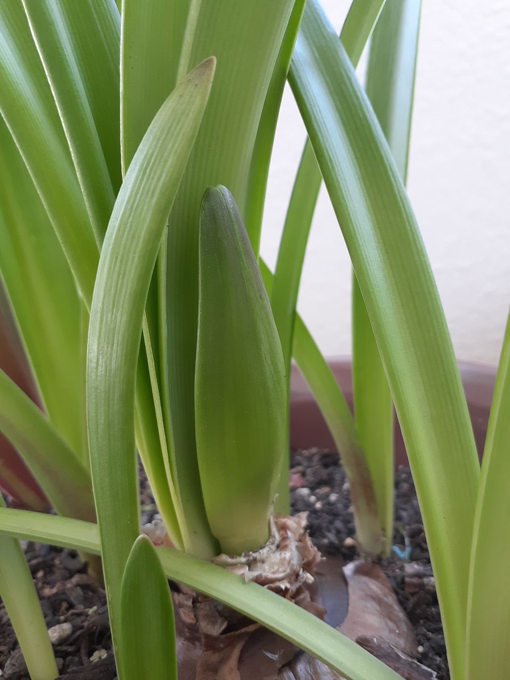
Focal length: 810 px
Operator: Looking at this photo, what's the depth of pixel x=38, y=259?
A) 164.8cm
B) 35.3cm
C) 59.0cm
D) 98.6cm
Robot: B
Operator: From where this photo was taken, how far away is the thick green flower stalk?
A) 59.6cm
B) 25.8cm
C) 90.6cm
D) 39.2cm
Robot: B
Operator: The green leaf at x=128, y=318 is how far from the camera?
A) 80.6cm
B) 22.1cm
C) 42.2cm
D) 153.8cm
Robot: B
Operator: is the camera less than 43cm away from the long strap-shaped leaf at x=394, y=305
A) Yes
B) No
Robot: A
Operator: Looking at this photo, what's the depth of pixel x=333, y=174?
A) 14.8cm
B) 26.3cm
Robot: B
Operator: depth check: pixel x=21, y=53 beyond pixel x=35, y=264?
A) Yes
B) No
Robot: B
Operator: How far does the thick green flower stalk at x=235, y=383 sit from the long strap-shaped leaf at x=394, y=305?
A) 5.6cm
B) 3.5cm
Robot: A
